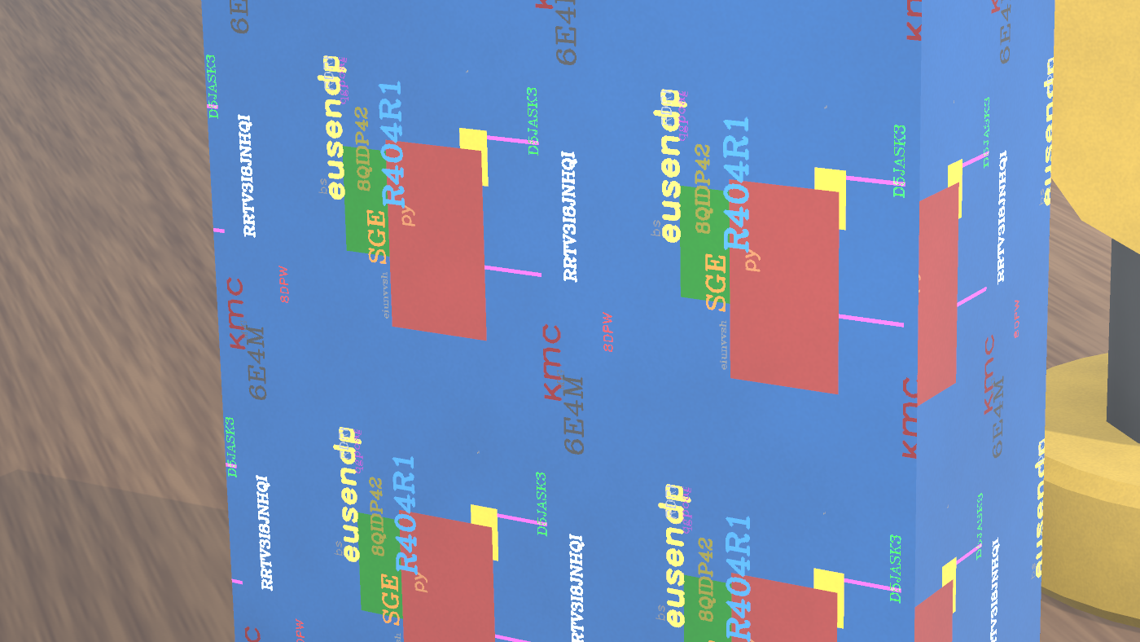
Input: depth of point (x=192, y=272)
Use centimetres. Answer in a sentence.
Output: The camera is separated from point (x=192, y=272) by 105.4 cm.
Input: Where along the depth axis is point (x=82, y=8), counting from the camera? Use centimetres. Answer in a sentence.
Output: The scene depth at point (x=82, y=8) is 158.1 cm.
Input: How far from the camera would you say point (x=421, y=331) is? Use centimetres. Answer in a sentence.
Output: Point (x=421, y=331) sits 60.8 cm from the camera.
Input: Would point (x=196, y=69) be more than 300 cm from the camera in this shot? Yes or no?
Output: No.
